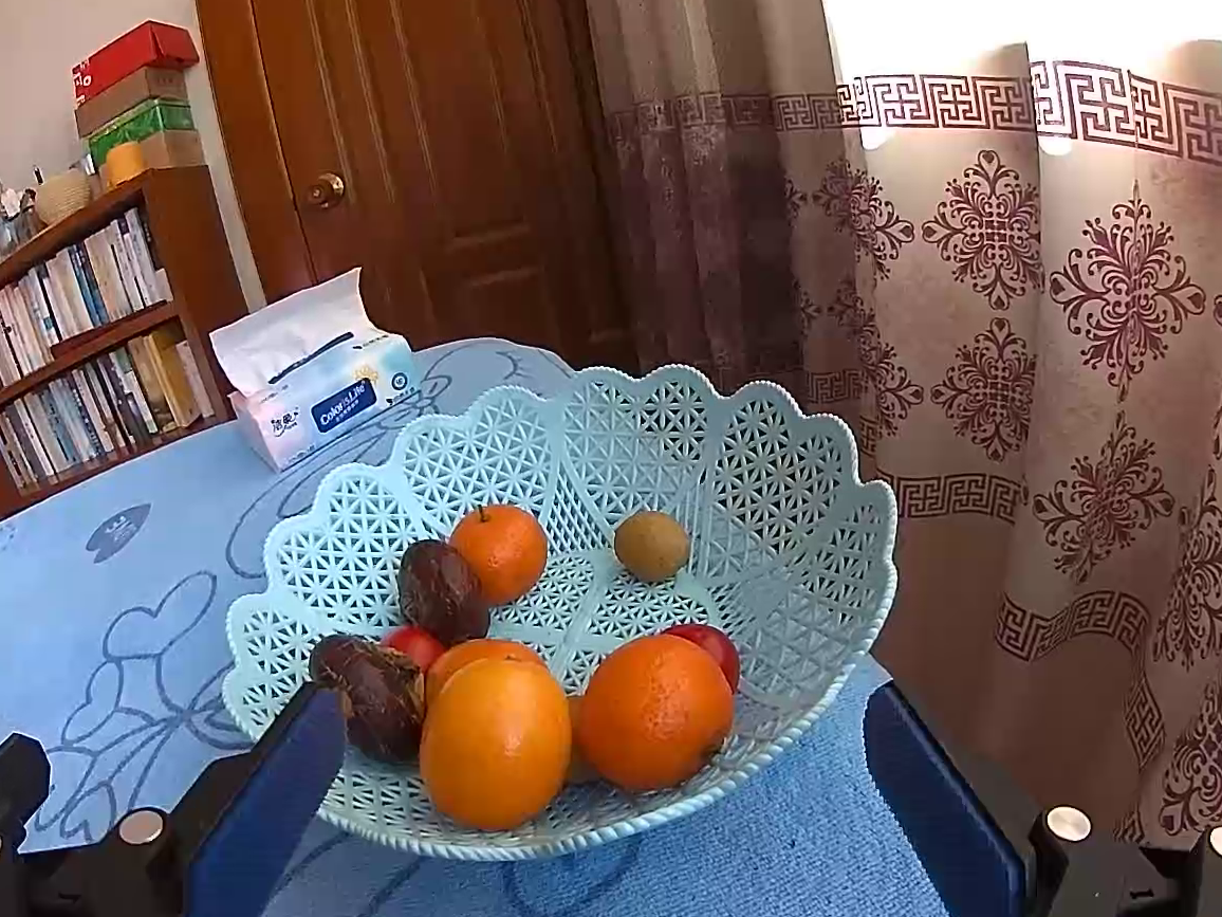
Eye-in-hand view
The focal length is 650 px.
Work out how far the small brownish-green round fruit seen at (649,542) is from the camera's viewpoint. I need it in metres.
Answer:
0.237 metres.
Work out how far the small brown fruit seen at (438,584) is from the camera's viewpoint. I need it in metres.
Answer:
0.217 metres.
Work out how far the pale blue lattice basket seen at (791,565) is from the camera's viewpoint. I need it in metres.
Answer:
0.214 metres.
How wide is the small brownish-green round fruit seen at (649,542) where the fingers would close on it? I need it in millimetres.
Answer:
27 millimetres.
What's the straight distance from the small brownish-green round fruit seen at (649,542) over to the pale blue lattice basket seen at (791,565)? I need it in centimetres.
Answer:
5.3 centimetres.
